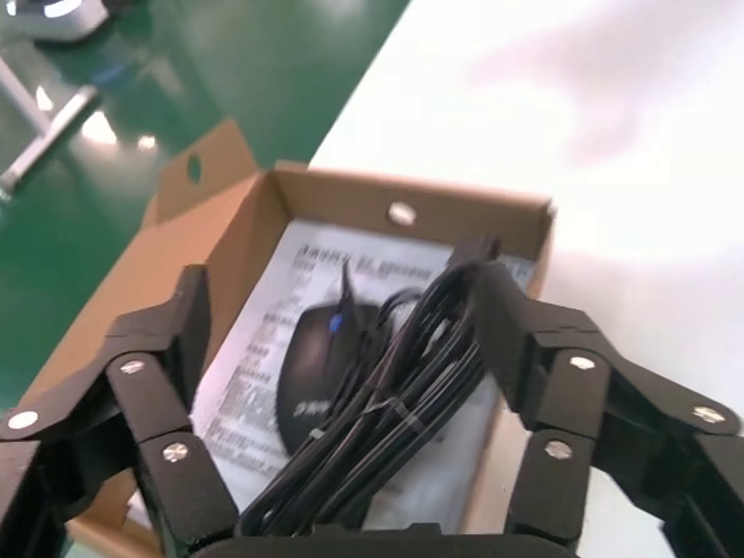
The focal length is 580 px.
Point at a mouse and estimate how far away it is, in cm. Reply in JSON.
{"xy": [330, 329], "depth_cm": 32.3}
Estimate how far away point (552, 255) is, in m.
0.34
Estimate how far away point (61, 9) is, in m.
2.36
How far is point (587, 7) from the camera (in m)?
0.45
